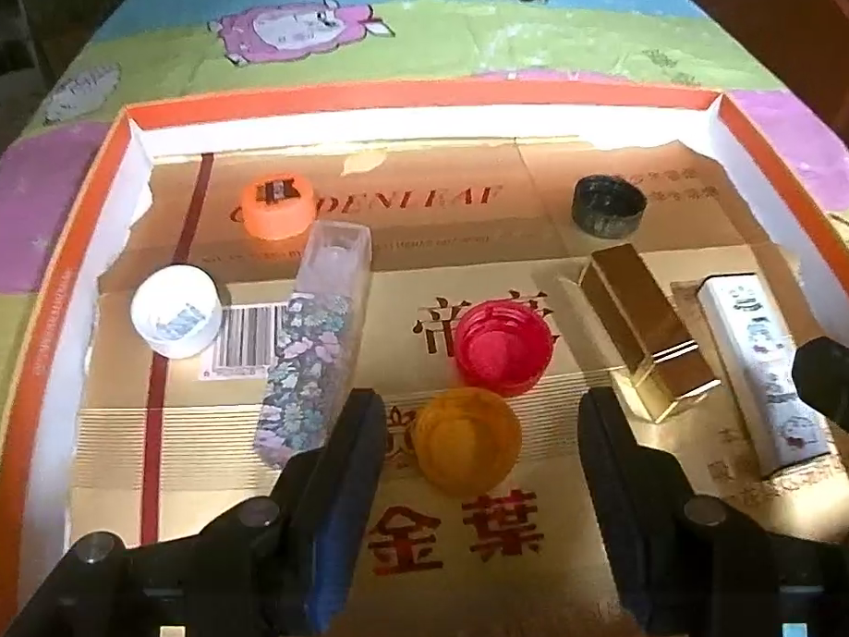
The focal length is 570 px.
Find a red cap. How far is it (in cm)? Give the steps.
Location: (504, 346)
Opposite edges: (453, 352), (555, 343)
Span in pixels = √((555 − 453)² + (352 − 343)²) = 102 px
Real span ≈ 3.2 cm
Depth = focal length × real span ÷ span in pixels = 570 × 3.2 ÷ 102 = 17.9 cm
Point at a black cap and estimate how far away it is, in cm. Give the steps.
Location: (611, 207)
Opposite edges: (572, 199), (641, 220)
Span in pixels = √((641 − 572)² + (220 − 199)²) = 72 px
Real span ≈ 2.9 cm
Depth = focal length × real span ÷ span in pixels = 570 × 2.9 ÷ 72 = 23.0 cm
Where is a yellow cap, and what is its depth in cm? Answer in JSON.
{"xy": [467, 435], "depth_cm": 15.5}
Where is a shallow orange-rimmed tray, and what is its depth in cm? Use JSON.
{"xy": [59, 313], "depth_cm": 15.1}
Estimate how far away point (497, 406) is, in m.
0.159
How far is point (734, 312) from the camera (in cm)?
19.2
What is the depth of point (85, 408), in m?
0.149
